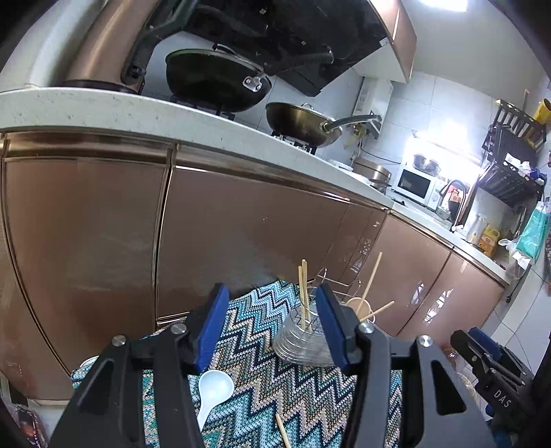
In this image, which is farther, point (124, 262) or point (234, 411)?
point (124, 262)

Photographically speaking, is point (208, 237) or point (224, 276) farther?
point (224, 276)

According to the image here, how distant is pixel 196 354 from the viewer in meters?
0.07

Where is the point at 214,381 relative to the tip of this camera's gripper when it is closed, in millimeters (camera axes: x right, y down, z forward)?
(-82, 174, 104)

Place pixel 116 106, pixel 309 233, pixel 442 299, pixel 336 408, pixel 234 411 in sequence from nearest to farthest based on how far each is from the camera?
pixel 116 106 → pixel 234 411 → pixel 336 408 → pixel 309 233 → pixel 442 299

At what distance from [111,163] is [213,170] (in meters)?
0.15

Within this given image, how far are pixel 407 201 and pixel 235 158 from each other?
1.61m

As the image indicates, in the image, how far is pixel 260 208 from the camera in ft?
1.32

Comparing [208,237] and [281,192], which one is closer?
[208,237]

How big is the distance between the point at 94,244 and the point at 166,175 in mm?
143

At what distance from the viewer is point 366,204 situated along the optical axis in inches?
30.77

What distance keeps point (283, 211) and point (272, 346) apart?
0.912 feet

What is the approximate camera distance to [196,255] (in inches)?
13.83

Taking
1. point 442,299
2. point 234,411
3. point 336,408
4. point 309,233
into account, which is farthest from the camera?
point 442,299

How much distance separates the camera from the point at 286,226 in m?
0.48

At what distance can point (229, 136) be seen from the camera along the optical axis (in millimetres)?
280

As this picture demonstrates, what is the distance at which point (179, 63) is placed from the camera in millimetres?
350

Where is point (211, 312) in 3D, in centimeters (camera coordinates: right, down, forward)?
(-2.9, 3.8, 9.3)

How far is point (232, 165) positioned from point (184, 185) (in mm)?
81

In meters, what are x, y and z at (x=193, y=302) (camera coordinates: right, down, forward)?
(-0.164, 0.145, 0.399)

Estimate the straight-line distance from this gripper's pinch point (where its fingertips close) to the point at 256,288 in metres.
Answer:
0.42

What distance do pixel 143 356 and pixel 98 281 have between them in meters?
0.28

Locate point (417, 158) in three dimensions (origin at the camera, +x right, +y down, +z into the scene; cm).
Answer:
(117.5, -59.3, 134.2)

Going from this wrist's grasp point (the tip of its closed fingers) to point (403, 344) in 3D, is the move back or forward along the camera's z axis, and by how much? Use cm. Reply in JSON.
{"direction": "back", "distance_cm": 6.2}

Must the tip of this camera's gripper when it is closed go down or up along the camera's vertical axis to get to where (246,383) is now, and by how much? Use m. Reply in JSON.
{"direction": "down", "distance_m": 0.200}

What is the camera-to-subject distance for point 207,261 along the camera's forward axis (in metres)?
0.38

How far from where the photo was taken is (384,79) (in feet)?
3.51
